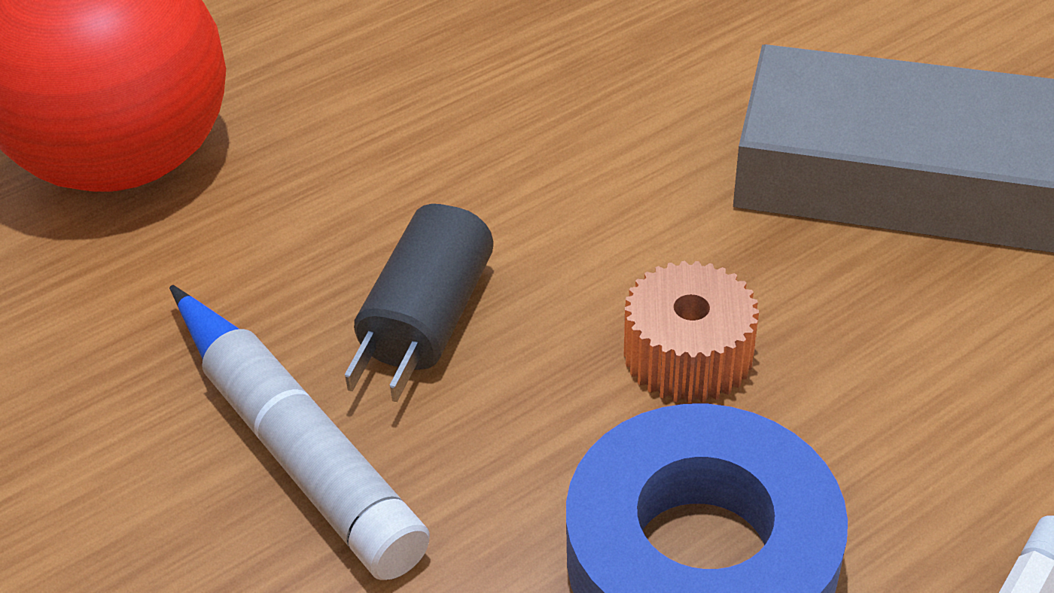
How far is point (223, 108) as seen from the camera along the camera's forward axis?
47.6 centimetres

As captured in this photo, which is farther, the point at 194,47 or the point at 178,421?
the point at 194,47

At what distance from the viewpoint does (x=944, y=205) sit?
1.353 feet

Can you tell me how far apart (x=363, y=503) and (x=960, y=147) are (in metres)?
0.200

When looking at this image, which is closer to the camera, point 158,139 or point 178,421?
point 178,421

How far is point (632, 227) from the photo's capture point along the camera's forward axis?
1.409 feet

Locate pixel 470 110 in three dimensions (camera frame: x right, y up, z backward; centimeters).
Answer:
(-1.9, 6.1, -47.1)

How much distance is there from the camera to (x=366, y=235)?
0.431 meters

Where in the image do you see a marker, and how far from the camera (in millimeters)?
(307, 444), 354 millimeters

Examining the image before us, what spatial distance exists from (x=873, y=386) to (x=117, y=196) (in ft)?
0.776

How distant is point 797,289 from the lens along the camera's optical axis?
409mm

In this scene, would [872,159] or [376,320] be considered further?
[872,159]

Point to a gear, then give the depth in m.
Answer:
[689,331], 0.374 m

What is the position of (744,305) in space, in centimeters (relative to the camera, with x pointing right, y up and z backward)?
(5.8, -0.2, -38.0)

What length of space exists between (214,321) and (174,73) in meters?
0.077

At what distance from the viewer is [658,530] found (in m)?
0.353

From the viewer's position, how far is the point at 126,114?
40.6 cm

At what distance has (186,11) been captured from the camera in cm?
41.9

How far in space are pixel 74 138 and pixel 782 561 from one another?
230 mm
